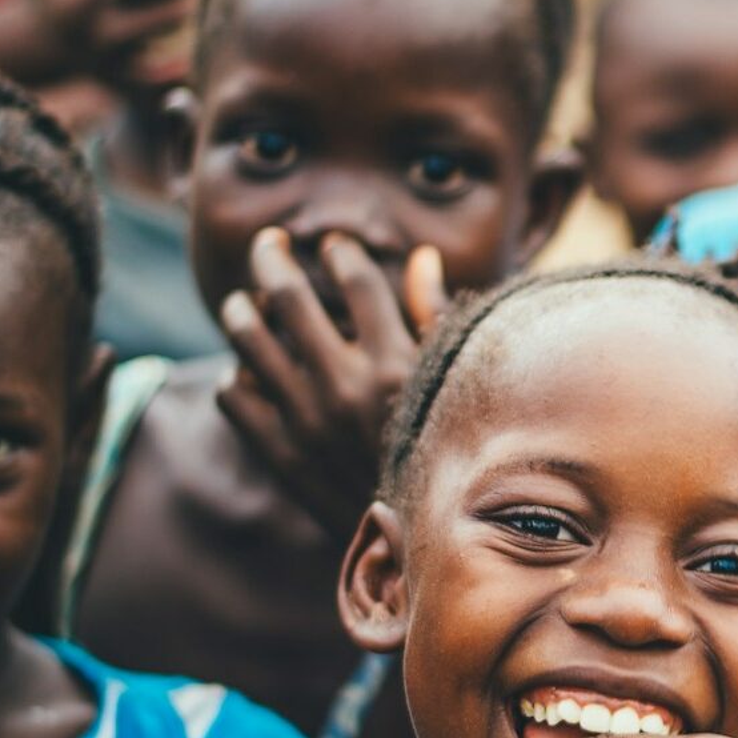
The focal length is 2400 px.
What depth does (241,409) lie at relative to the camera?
9.40 feet

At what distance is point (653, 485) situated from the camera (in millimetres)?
2082

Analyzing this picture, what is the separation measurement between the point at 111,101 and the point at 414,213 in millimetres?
1291

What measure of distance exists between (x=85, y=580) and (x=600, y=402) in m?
1.03

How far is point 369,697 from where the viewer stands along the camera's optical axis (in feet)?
9.07

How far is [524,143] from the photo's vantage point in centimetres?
301

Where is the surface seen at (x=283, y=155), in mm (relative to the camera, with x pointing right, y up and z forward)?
(-104, 259, 2900)

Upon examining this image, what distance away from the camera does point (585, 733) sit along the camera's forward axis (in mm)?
2034

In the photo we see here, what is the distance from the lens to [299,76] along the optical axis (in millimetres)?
2852

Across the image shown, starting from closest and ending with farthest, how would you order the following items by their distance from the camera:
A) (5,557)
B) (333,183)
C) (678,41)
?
(5,557), (333,183), (678,41)

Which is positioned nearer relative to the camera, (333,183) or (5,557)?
(5,557)

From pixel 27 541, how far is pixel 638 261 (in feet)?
2.24

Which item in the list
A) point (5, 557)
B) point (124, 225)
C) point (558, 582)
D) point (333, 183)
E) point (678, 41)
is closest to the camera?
point (558, 582)

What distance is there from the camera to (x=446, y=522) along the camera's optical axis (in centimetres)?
217

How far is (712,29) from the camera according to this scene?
4375 millimetres

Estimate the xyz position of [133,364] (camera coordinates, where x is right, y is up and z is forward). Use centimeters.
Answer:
(-31, 1, 319)

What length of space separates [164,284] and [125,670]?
0.93 meters

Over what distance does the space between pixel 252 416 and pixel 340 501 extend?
6.7 inches

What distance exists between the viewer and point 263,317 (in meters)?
2.81

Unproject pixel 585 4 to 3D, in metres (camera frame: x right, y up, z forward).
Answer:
(0.76, 1.28, 8.46)

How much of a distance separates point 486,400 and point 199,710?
0.50m

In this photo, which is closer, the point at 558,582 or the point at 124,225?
the point at 558,582

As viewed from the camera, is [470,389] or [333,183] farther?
[333,183]
